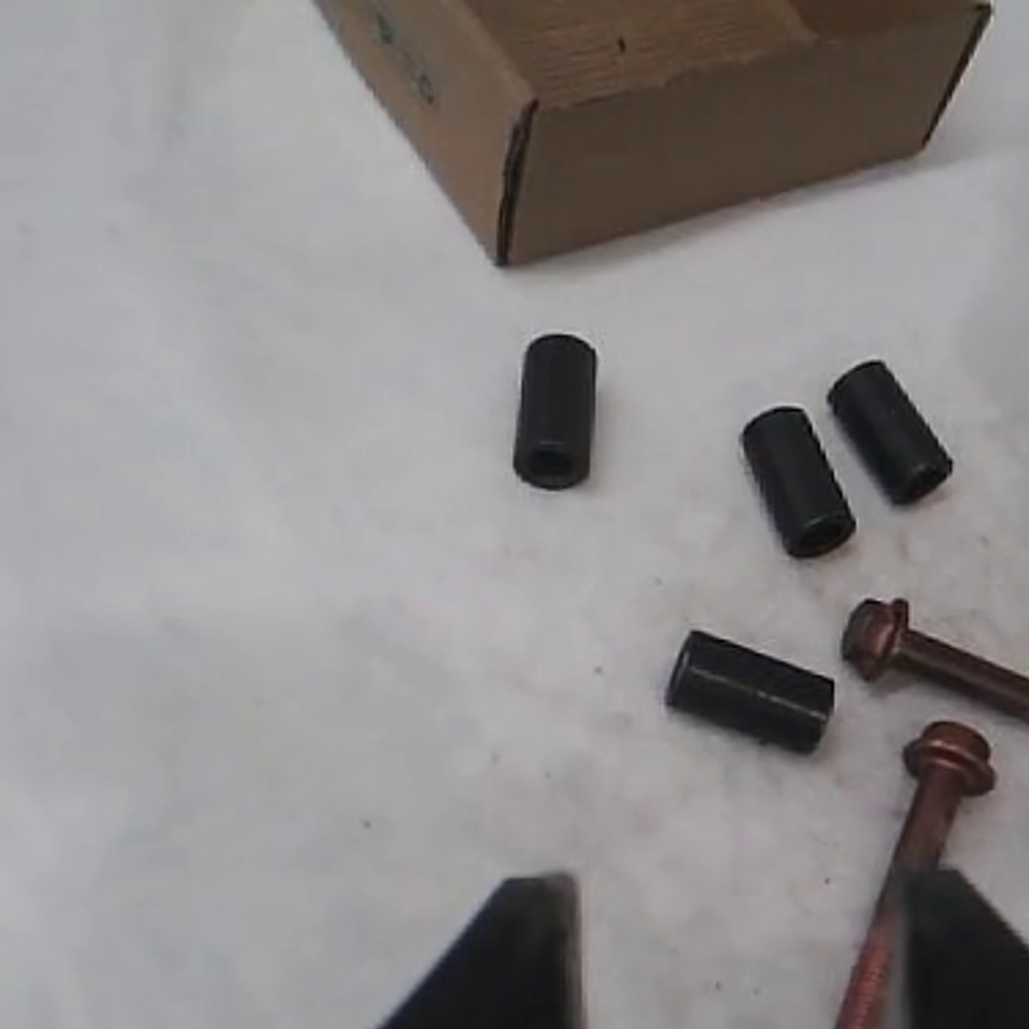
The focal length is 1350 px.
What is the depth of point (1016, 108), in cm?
44.4
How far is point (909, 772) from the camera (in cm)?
29.9
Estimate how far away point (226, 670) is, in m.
0.27
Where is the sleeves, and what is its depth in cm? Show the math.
Position in the image: (794, 481)
Opposite edges: (766, 413), (827, 551)
Span in pixels = √((827 - 766)² + (551 - 413)²) = 151 px
Physical span ≈ 3.6 cm
Distance = focal length · physical span / span in pixels = 1350 · 3.6 / 151 = 32.2 cm
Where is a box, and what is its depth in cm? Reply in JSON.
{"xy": [665, 111], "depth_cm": 33.3}
